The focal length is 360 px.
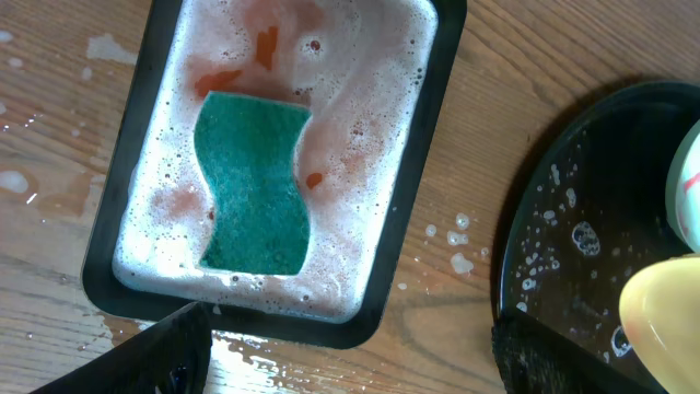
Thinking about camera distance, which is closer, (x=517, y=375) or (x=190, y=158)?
(x=517, y=375)

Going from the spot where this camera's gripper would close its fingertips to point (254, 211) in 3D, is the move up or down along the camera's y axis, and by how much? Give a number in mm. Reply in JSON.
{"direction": "up", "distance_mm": 25}

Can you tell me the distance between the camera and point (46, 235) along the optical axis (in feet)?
0.74

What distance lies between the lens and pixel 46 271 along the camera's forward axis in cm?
22.8

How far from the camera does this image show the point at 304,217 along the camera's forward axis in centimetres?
23.7

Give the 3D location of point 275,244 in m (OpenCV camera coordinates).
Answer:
(-0.050, 0.031, 0.232)

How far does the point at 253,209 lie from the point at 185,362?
0.15 meters

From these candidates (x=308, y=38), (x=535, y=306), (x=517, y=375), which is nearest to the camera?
(x=517, y=375)

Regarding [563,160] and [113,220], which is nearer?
[113,220]

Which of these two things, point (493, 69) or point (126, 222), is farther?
point (493, 69)

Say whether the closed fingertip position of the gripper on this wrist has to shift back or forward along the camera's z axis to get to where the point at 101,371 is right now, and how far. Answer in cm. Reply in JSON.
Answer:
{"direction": "back", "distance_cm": 3.6}

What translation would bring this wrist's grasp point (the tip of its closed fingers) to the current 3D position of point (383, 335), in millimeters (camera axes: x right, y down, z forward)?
(27, 81, 200)

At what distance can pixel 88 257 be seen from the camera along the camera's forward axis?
20.3 cm

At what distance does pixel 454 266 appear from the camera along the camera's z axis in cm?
30.6

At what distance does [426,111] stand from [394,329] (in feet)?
0.59

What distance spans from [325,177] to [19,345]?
227 mm

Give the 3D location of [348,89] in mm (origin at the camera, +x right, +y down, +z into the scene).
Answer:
(-3, -79, 259)

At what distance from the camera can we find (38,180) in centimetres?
22.2

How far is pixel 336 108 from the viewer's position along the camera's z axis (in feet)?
0.84

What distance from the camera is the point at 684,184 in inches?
13.12

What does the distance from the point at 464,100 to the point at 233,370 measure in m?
0.28

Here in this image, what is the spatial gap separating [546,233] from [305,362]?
0.24 m

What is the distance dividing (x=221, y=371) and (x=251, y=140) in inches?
6.85

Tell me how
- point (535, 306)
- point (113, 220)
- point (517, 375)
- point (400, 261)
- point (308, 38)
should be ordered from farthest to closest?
point (535, 306) → point (400, 261) → point (308, 38) → point (113, 220) → point (517, 375)

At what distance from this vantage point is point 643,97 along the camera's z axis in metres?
0.33

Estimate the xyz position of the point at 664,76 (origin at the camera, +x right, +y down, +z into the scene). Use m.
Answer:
(0.309, -0.120, 0.348)

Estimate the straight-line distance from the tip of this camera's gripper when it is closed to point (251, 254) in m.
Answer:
0.15
